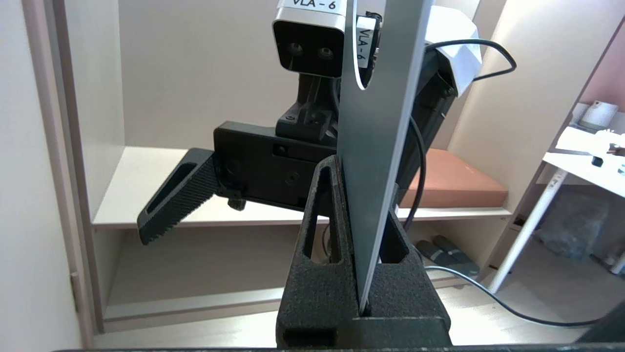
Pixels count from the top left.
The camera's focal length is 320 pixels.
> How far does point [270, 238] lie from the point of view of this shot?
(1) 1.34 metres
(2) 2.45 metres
1
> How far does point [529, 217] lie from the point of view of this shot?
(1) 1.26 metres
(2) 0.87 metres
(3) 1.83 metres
1
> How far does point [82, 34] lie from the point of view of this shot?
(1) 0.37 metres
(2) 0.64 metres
2
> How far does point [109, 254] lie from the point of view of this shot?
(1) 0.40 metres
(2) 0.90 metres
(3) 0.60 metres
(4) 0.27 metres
2
